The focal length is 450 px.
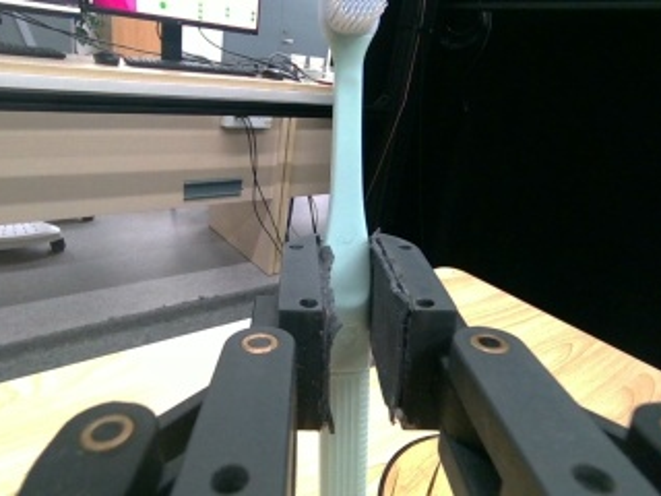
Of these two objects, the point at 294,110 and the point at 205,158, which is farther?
the point at 205,158

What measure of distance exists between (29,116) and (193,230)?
1.014m

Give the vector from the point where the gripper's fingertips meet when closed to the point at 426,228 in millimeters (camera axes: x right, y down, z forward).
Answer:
(337, -77, 1511)

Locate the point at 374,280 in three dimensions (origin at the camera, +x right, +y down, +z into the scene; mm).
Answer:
(10, 7, 103)

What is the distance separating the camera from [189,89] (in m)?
1.027

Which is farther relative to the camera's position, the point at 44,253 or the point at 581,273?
the point at 44,253

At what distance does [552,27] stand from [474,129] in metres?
0.336

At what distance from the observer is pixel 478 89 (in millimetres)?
1409

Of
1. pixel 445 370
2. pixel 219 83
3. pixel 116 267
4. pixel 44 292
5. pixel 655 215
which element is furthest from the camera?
pixel 116 267

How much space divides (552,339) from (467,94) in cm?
114.8

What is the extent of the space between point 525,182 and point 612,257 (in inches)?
11.96

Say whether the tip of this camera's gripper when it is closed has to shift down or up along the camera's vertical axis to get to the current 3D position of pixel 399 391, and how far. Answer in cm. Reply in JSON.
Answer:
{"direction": "down", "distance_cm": 1.9}

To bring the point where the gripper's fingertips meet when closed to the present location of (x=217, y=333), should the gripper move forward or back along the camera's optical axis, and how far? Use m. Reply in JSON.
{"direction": "forward", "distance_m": 0.278}

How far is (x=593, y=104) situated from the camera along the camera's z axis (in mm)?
1134

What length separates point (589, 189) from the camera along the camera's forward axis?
115.8cm

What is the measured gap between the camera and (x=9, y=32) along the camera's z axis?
143.1 centimetres

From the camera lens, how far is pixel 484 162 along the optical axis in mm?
1421

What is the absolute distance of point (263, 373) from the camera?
0.064m

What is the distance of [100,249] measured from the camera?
1.744 metres

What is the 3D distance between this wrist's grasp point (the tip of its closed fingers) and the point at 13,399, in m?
0.292

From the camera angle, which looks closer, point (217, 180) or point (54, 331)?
point (54, 331)

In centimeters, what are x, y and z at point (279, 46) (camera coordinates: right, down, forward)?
(-30.7, -121.1, 267.4)

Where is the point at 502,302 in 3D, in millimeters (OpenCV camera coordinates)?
(198, 63, 531)

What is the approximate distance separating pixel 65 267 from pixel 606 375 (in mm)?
1678

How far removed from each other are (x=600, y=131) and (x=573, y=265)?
1.115 feet

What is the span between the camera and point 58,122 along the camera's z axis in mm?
1117

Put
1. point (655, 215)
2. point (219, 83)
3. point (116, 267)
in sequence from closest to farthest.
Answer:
1. point (655, 215)
2. point (219, 83)
3. point (116, 267)
